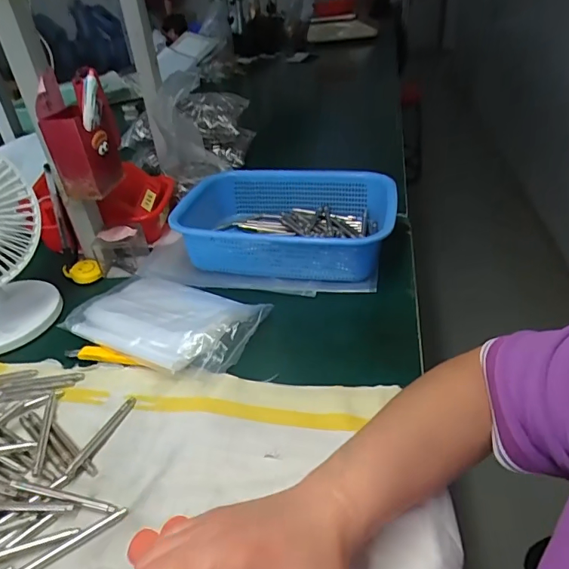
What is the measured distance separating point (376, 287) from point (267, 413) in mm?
221

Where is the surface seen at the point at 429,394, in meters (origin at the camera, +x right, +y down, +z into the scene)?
(0.113, 0.086, 0.364)

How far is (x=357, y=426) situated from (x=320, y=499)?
0.14 m

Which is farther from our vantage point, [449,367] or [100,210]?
[100,210]

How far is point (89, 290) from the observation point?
65.5 cm

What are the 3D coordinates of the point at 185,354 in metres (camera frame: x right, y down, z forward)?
(-0.099, 0.070, 0.466)

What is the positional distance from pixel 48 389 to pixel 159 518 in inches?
8.30

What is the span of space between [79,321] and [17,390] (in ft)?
0.31

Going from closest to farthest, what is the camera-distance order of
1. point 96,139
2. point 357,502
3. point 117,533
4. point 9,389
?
point 357,502 → point 117,533 → point 9,389 → point 96,139

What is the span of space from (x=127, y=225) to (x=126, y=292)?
5.88 inches

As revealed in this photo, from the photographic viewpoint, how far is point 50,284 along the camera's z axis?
0.64m

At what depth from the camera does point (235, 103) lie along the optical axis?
99.7cm

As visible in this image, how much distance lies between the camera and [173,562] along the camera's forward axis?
23.5 cm

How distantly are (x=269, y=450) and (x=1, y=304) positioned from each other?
0.42 m

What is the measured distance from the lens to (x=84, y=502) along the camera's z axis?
14.74 inches

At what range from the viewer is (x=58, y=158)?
1.904 ft

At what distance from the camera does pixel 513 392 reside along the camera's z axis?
33.7 centimetres

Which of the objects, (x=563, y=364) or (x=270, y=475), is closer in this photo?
(x=563, y=364)

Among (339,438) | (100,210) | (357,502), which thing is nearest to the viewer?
(357,502)

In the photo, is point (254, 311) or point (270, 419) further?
point (254, 311)

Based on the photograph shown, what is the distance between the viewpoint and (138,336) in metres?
0.49

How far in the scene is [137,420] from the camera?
44.2 centimetres

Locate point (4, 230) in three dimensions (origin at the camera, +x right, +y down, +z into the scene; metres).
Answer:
(-0.314, -0.061, 0.523)
